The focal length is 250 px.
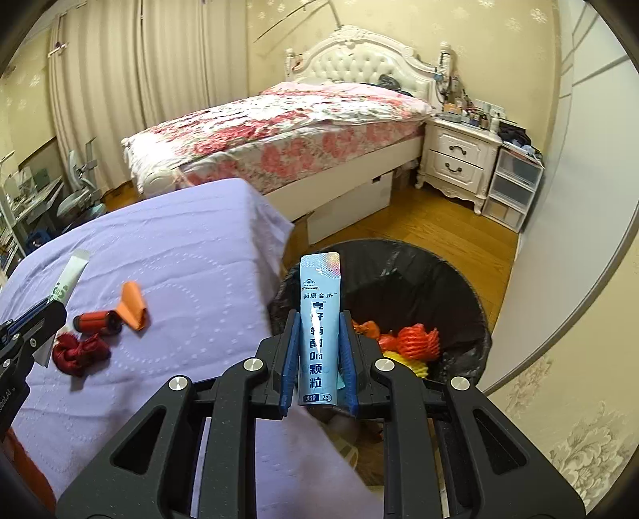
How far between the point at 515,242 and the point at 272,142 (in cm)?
151.9

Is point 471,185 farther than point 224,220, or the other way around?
point 471,185

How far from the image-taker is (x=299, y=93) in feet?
5.745

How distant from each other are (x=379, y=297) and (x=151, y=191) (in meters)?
0.561

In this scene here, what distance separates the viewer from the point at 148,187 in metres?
0.474

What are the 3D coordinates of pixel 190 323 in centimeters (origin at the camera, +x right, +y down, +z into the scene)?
(-10.9, 5.5, 18.1)

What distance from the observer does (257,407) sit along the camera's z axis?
0.204 ft

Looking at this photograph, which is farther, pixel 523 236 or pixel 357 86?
pixel 357 86

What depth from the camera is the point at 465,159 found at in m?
1.301

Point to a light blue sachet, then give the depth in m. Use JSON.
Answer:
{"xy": [320, 319], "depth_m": 0.115}

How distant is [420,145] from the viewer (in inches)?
58.86

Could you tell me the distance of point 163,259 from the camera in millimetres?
242

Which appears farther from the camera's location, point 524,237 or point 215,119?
point 524,237

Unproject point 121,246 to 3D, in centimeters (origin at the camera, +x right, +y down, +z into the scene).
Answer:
(-28.6, -1.5, 26.8)

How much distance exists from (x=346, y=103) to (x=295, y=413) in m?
1.396

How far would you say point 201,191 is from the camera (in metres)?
0.368

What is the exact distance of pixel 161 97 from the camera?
72.22 inches

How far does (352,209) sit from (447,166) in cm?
77.9
